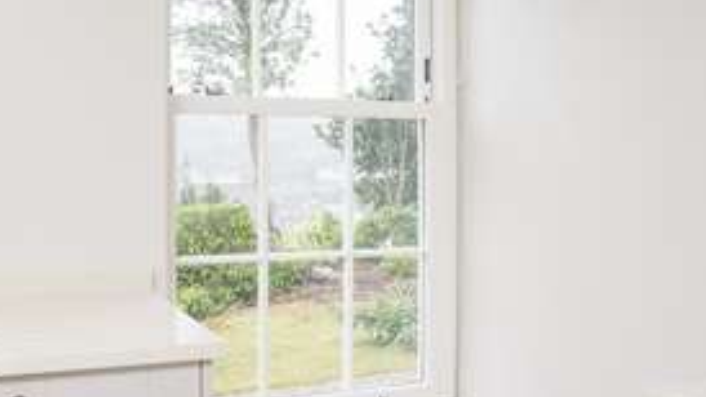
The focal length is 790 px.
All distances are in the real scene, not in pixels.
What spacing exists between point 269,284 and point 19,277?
0.73 meters

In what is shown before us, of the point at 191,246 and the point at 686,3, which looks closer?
the point at 686,3

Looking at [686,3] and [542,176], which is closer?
[686,3]

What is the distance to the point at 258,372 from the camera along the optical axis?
2.28 meters

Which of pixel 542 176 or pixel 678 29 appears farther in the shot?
pixel 542 176

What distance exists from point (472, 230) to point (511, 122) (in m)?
0.37

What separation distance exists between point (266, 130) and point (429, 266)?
680mm

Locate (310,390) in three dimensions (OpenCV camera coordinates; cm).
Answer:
(-14, 57, 236)

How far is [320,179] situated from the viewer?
7.70 feet

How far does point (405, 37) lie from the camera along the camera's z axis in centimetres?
249

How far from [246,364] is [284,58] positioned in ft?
2.94

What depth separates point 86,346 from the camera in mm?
1331

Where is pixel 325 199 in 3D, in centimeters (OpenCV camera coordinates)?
(-9, 0, 236)

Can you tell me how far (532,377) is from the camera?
2.25 meters

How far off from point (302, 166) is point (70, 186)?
708 millimetres

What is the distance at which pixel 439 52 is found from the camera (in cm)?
250

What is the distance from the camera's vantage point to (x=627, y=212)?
1925 mm

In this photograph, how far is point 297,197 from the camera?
2.31m

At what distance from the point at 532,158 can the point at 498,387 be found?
2.27 ft

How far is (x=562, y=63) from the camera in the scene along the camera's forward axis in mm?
2098

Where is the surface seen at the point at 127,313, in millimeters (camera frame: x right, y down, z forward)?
(-492, 248, 1670)
